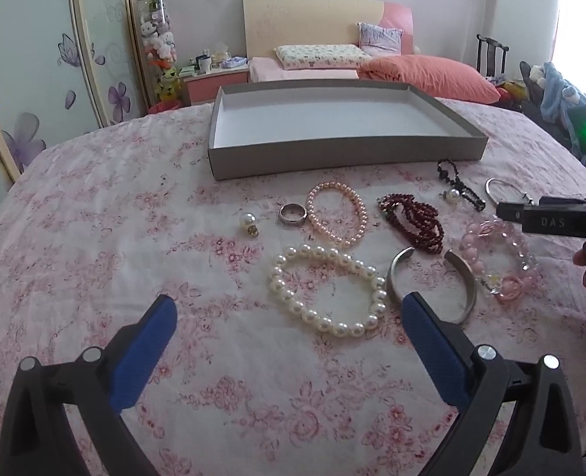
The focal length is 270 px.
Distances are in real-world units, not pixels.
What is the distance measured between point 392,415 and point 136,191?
28.2 centimetres

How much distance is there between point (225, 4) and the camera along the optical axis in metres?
1.430

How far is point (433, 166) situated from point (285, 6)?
2.093m

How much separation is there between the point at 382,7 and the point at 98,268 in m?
2.587

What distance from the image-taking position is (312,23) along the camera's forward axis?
162.9 cm

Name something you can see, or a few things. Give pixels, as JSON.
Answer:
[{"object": "white pearl bracelet", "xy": [327, 287]}]

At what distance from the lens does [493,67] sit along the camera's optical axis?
1.663 metres

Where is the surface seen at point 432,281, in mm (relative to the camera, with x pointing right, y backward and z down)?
(97, -169, 31)

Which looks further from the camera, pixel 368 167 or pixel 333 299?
pixel 368 167

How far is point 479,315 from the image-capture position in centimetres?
14.8

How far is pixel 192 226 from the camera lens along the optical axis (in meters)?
0.205

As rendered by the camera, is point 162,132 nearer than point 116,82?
Yes

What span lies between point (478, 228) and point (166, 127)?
40.3 centimetres

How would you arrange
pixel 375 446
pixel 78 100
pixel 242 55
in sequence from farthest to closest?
pixel 242 55 → pixel 78 100 → pixel 375 446

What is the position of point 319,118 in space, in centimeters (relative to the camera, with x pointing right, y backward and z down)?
(3.6, -33.5, -15.9)

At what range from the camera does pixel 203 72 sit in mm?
1573

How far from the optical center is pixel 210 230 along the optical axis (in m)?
0.202

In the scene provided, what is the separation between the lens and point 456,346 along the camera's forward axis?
0.070 metres
